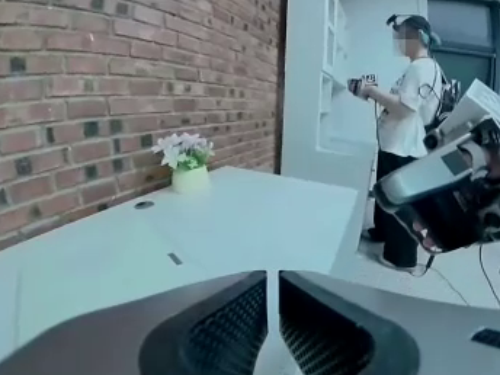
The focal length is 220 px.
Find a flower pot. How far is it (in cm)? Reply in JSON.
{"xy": [186, 182], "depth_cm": 66.4}
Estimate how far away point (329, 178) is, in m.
1.37
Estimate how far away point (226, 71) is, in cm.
95.1
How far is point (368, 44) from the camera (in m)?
2.17
